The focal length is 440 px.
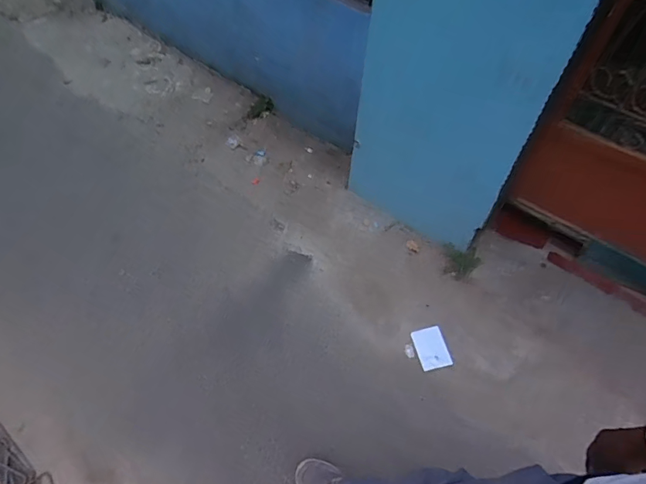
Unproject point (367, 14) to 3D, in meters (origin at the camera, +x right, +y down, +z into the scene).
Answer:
(0.158, -0.813, 1.578)

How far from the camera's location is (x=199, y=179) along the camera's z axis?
194.0 cm

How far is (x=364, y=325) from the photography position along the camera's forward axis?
1564mm

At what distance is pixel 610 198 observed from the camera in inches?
54.22

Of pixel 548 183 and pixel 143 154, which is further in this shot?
pixel 143 154

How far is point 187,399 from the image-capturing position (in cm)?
141.9

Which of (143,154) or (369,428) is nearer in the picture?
(369,428)

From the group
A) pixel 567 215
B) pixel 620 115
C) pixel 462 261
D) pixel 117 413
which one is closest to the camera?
pixel 620 115

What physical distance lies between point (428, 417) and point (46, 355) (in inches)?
49.52

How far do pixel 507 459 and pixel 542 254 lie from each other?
725mm

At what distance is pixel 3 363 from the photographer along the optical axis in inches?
57.08

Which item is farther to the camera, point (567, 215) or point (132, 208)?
point (132, 208)

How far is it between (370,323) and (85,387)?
37.44 inches

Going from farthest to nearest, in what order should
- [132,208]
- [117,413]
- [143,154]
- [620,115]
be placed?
[143,154] → [132,208] → [117,413] → [620,115]

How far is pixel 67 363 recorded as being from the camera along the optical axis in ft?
4.75

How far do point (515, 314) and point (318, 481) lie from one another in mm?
893

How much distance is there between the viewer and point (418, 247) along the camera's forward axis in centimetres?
173.5

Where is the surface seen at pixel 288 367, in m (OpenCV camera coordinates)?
(-0.116, 0.424, 1.499)

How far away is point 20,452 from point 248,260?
2.992ft

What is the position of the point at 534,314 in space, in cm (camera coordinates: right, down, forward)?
(75.5, 25.8, 157.5)

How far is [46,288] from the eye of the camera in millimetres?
1624

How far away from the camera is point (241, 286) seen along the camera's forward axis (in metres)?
1.67

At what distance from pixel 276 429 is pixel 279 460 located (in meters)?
0.09
